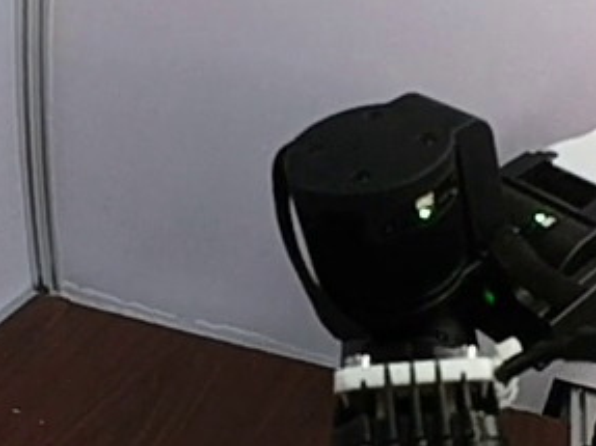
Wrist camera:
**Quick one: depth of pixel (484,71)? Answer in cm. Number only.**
68.6

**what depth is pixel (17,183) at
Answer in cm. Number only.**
89.3

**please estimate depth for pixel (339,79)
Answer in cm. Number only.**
74.2

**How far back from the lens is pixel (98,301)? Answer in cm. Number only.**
94.2

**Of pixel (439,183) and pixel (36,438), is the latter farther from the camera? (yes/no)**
Yes.

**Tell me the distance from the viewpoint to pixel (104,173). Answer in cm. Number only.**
88.8

